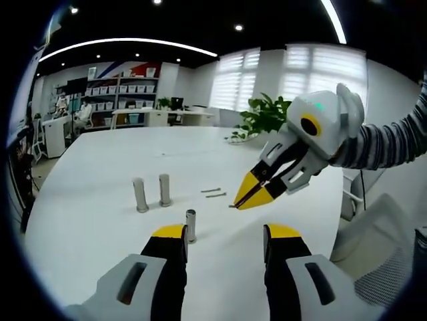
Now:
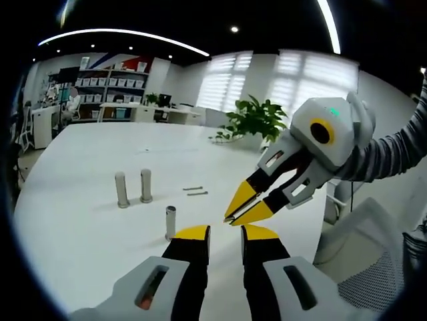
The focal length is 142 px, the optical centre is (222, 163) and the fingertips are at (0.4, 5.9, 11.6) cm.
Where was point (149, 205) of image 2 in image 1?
[168, 209]
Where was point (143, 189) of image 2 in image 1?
[162, 193]
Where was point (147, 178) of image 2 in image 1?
[166, 183]
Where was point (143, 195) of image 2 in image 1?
[162, 199]
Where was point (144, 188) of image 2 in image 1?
[163, 192]
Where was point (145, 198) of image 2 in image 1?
[164, 202]
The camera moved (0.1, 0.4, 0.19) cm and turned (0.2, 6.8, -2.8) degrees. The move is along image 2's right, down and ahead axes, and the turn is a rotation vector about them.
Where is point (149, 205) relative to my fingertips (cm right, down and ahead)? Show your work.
Match in image 1: (168, 209)
Lens distortion: too large to triangulate
Depth ≈ 23.9 cm
Right of the camera ≈ -14.2 cm
Down from the camera ≈ 8.1 cm
From the fingertips = (right, down, depth) − fingertips = (-14.2, 8.1, 23.9) − (0.4, 5.9, 11.6) = (-14.6, 2.2, 12.3) cm
If I closed now, would that point be between the fingertips? no
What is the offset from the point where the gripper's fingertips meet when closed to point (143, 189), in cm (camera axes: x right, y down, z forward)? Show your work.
Match in image 1: (162, 193)
Lens distortion: too large to triangulate
Depth ≈ 23.5 cm
Right of the camera ≈ -14.9 cm
Down from the camera ≈ 4.9 cm
From the fingertips = (right, down, depth) − fingertips = (-14.9, 4.9, 23.5) − (0.4, 5.9, 11.6) = (-15.3, -1.0, 11.9) cm
If I closed now, would that point be between the fingertips? no
